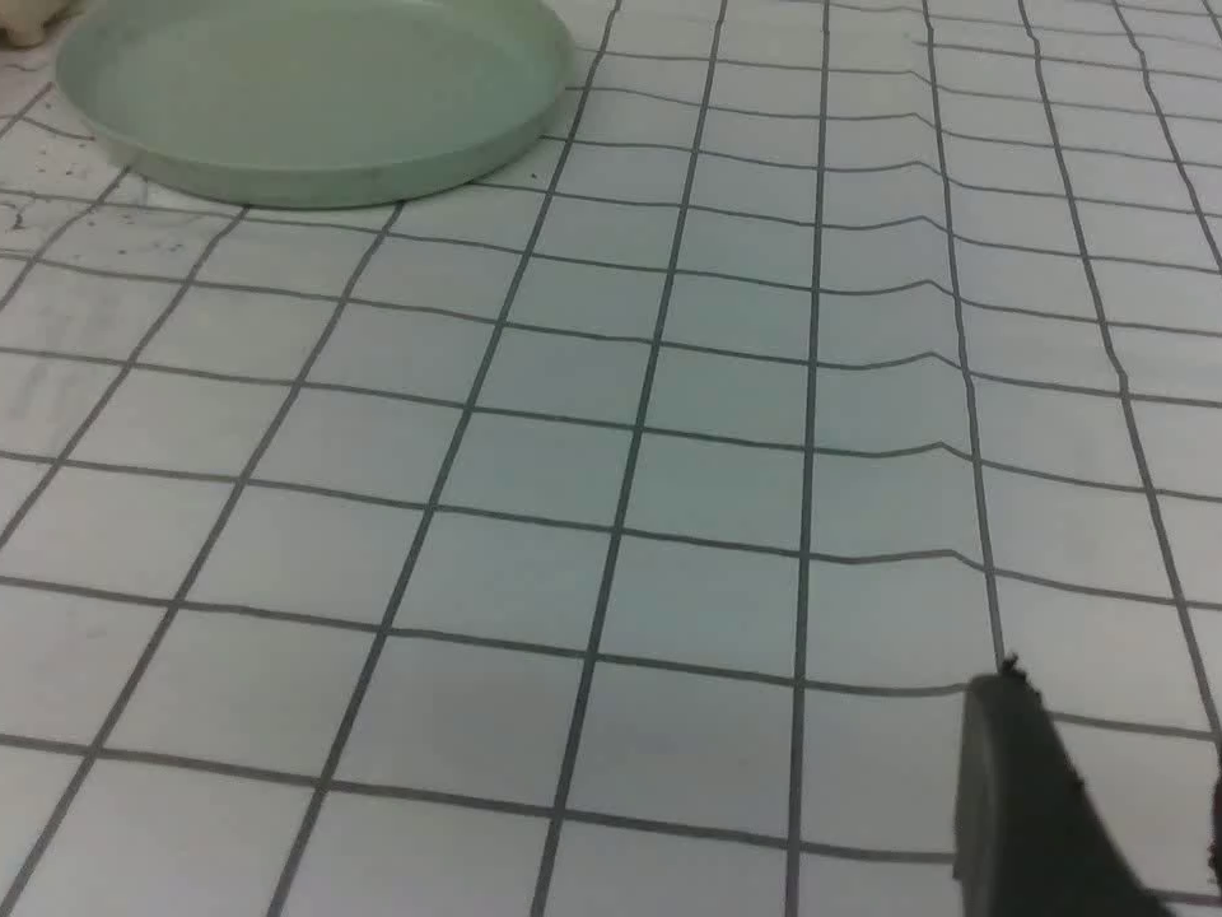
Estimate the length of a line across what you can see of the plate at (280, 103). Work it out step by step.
Actual size ≈ 16.9 cm
Opposite edges: (69, 103), (553, 103)
Size in pixels = 553 − 69 = 484 px
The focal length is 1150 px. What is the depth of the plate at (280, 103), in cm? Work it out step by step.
Distance from the camera = focal length × actual size ÷ size in pixels = 1150 × 16.9 ÷ 484 = 40.2 cm
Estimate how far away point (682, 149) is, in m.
0.433
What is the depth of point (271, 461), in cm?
30.0
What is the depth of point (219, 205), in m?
0.388
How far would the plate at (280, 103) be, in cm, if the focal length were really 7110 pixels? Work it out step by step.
Distance from the camera = focal length × actual size ÷ size in pixels = 7110 × 16.9 ÷ 484 = 248.3 cm
